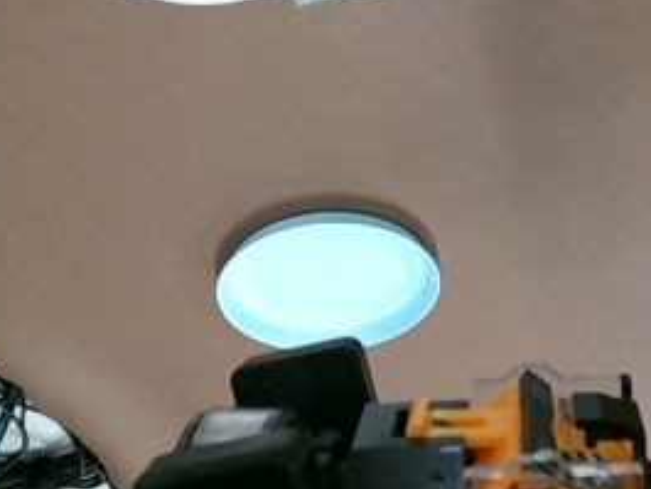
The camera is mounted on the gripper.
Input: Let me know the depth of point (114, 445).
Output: Approximately 41.6 inches.
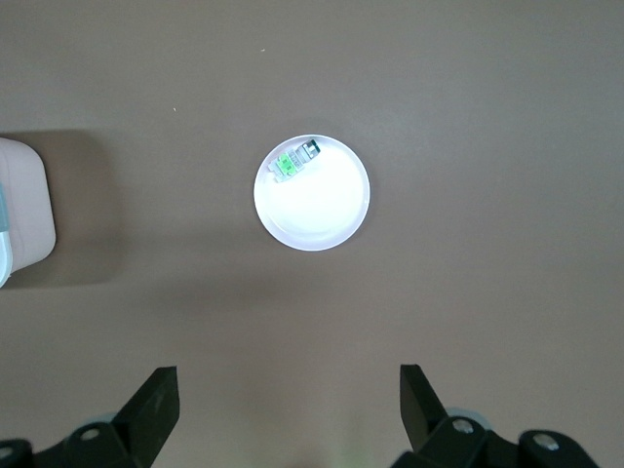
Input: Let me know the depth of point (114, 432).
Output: Approximately 4.2 inches.
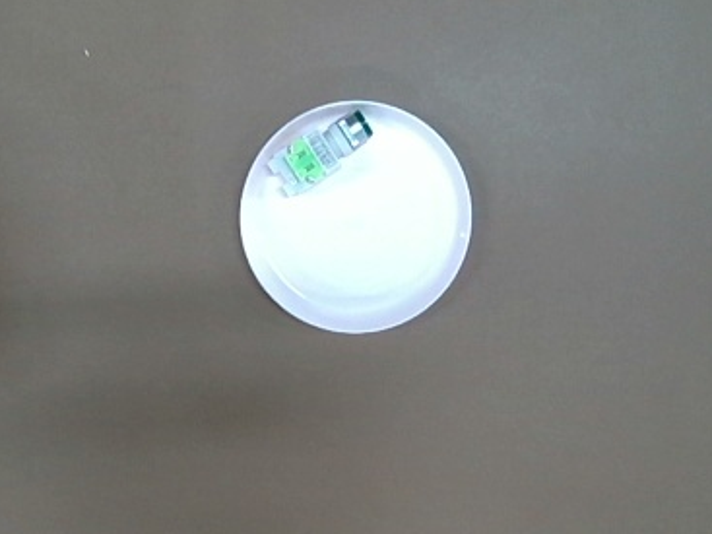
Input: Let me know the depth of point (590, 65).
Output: Approximately 23.9 inches.
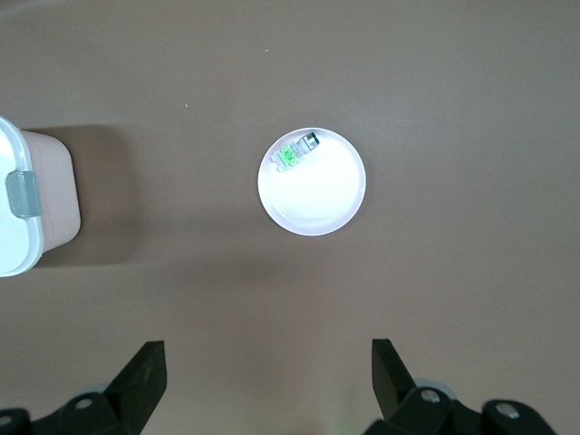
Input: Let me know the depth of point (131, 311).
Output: Approximately 26.6 inches.
